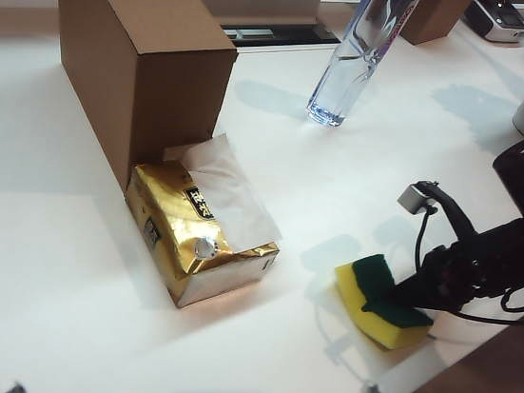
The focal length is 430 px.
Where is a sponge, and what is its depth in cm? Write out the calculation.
Location: (394, 325)
Edges: (349, 264), (410, 344)
Size in pixels = sqrt((410 - 349)^2 + (344 - 264)^2) = 101 px
Physical size ≈ 10.1 cm
Distance from the camera = focal length * physical size / size in pixels = 430 * 10.1 / 101 = 43.0 cm
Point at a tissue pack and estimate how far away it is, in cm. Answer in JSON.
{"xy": [200, 266], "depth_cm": 37.2}
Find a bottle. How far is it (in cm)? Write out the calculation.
Location: (378, 19)
Edges: (340, 44), (376, 66)
Size in pixels = sqrt((376 - 340)^2 + (66 - 44)^2) = 42 px
Physical size ≈ 5.6 cm
Distance from the camera = focal length * physical size / size in pixels = 430 * 5.6 / 42 = 57.3 cm
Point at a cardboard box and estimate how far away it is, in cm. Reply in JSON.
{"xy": [146, 62], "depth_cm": 34.1}
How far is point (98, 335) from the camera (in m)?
0.37
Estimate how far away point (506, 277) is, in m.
0.38
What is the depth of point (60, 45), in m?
0.55
